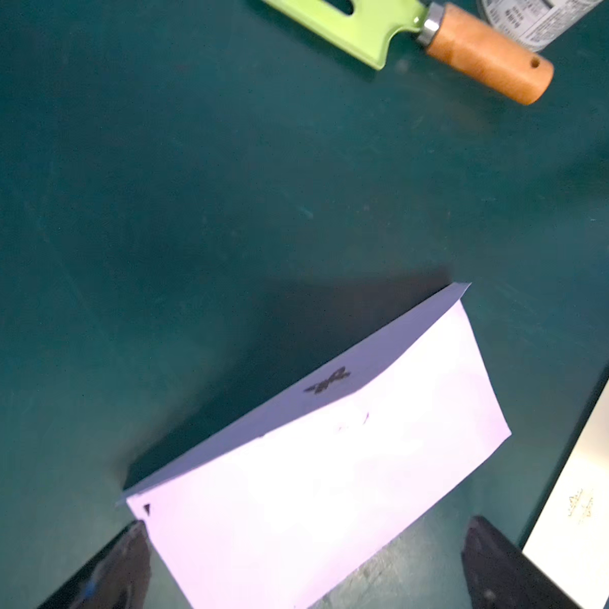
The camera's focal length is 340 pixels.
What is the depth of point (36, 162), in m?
0.151
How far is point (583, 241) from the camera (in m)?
0.259
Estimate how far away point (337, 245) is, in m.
0.197
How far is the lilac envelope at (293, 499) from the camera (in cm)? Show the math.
Physical span ≈ 21.8 cm
Opposite edges: (173, 576), (487, 376)
Span in pixels = √((487 − 173)² + (576 − 376)²) = 372 px
Depth = focal length × physical span / span in pixels = 340 × 21.8 / 372 = 19.9 cm
